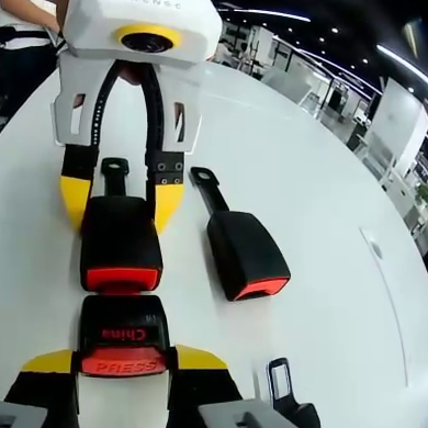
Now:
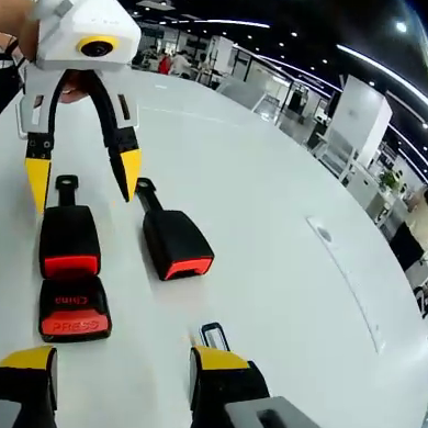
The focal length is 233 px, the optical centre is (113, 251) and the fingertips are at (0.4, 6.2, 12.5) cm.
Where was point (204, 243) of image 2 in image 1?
[280, 258]
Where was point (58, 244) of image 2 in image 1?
[105, 247]
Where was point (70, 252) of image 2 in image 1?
[122, 261]
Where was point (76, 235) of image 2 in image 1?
[128, 238]
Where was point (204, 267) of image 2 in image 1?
[277, 287]
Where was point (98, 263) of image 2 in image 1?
[157, 278]
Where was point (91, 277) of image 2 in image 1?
[149, 296]
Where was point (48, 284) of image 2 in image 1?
[92, 301]
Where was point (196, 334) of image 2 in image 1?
[261, 371]
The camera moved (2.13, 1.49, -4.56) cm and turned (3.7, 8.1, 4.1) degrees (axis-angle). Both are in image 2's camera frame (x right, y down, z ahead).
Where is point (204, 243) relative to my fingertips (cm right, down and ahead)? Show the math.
Match in image 1: (280, 258)
Lens distortion: too large to triangulate
Estimated depth ~ 20.7 cm
Right of the camera ~ 8.6 cm
Down from the camera ~ -0.8 cm
Offset = (right, down, depth) - fingertips = (8.6, -0.8, 20.7) - (0.4, 6.2, 12.5) = (8.2, -7.0, 8.2) cm
Between the fingers? no
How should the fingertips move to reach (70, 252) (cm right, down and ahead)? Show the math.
Match in image 1: (122, 261)
Lens distortion: small
Without the rotation = (122, 261) rotated by (-3.7, -8.1, -4.1) degrees = (90, 277)
Shift in y = 277 - 252 = 25 px
Pixels from centre = 277 - 251 = 26 px
Depth = (focal length * move down - pixels from centre * move ahead) / shift = (233 * 1.49 - 26 * (-4.56)) / 25 = (347.17 - (-118.56)) / 25 = 465.73 / 25 = 18.6 cm
Right of the camera = (x - centre x) * depth / focal length = (70 - 113) * 18.6 / 233 = -3.4 cm
Down from the camera = (y - centre y) * depth / focal length = (252 - 251) * 18.6 / 233 = 0.1 cm
Offset = (right, down, depth) - fingertips = (-3.4, 0.1, 18.6) - (0.4, 6.2, 12.5) = (-3.8, -6.1, 6.1) cm
Between the fingers? no
